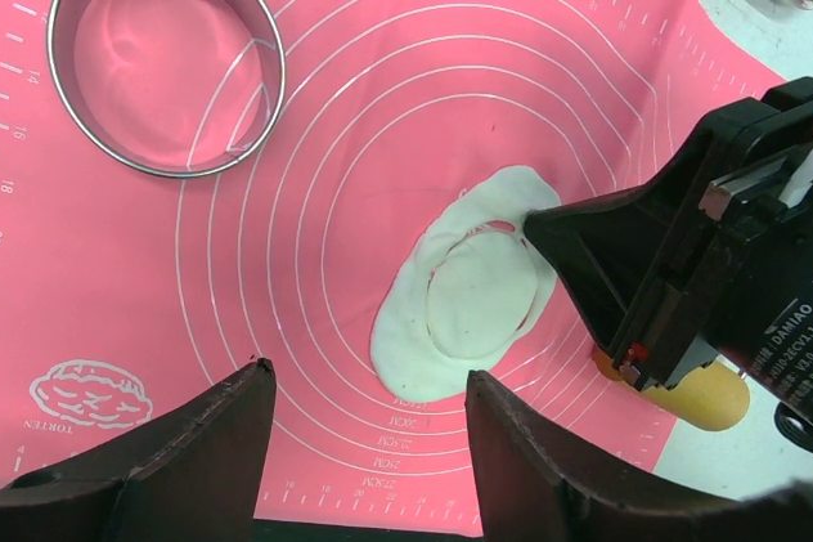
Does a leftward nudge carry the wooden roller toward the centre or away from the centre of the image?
toward the centre

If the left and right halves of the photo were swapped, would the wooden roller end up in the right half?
no

